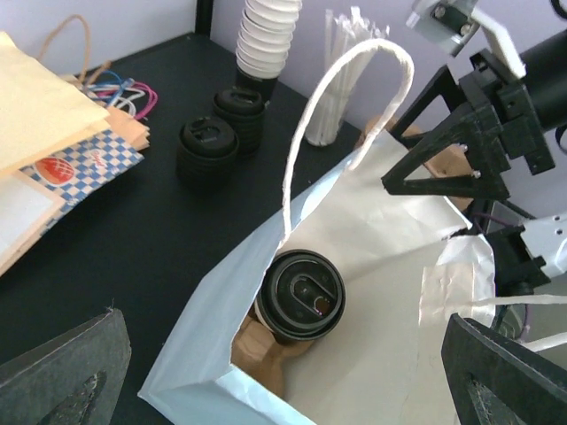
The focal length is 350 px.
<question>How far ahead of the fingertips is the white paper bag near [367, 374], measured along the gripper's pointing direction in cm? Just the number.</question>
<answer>13.3</answer>
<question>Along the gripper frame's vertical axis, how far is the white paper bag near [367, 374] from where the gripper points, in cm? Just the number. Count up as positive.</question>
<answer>-17.4</answer>
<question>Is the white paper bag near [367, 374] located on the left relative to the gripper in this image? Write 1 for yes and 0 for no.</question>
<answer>0</answer>
